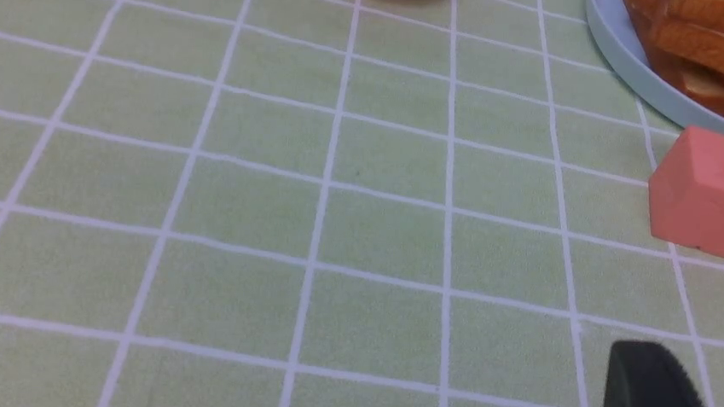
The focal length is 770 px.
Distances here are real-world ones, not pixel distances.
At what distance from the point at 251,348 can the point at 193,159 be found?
0.080 meters

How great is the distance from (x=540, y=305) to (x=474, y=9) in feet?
0.603

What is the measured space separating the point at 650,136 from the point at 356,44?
0.140m

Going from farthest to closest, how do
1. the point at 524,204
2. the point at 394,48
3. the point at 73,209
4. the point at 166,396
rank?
the point at 394,48
the point at 524,204
the point at 73,209
the point at 166,396

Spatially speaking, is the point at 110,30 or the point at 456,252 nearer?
the point at 456,252

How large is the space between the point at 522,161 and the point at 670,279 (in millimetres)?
74

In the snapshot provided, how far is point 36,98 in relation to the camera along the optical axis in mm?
277

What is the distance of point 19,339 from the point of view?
0.692 feet

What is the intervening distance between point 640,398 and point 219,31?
10.67 inches

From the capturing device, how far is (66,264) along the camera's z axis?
0.760ft

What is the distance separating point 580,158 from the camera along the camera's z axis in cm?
32.0

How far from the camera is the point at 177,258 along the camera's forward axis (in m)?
0.241

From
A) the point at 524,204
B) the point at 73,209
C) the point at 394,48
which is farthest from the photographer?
the point at 394,48

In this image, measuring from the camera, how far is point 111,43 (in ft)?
1.006

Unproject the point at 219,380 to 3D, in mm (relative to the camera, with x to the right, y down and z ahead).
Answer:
(-38, 48, 212)

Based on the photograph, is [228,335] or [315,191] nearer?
[228,335]

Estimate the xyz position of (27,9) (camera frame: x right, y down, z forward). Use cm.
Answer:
(-12.7, -7.4, 30.9)

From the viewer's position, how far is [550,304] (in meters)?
0.258

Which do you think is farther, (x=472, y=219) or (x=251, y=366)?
(x=472, y=219)

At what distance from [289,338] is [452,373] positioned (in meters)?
0.049

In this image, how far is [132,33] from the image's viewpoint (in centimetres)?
31.4

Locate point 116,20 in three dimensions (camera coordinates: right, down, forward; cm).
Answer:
(-9.7, -7.2, 31.7)

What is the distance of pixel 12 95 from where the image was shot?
0.902 ft
